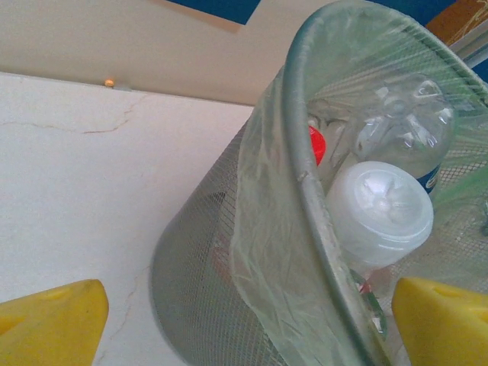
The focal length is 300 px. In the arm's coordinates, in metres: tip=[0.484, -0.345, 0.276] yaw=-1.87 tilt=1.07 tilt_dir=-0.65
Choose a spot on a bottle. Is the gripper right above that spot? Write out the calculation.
Bottle: at (380, 210)
Where the gripper would land: (109, 334)
Gap right in the picture: about 0.085 m
Gap up in the picture: about 0.050 m
Picture right, in the arm's axes = (cos(yaw), sin(yaw)) = (cos(-1.87), sin(-1.87)) = (-0.295, -0.956)
Picture up, in the arm's axes = (-sin(yaw), cos(yaw)) = (0.956, -0.295)
Move = gap right * picture right + gap up * picture up = 0.085 * (-0.295, -0.956) + 0.050 * (0.956, -0.295) = (0.023, -0.096) m
Target = tip + move = (0.484, -0.345) + (0.023, -0.096) = (0.507, -0.441) m
Length of the move = sqrt(0.023^2 + (-0.096)^2) = 0.099 m
Lined up (within 0.02 m)? 0.099 >= 0.02, so no
